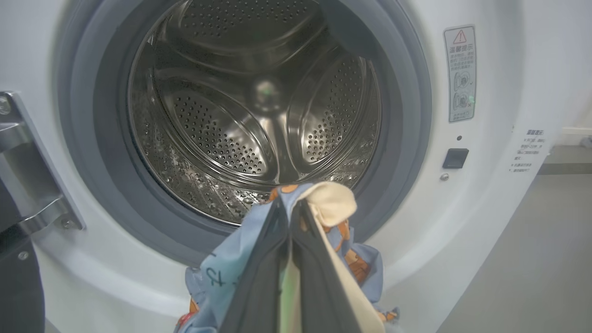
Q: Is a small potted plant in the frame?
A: no
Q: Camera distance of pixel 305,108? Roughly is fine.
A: 21 inches
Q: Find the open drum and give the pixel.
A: 259,116
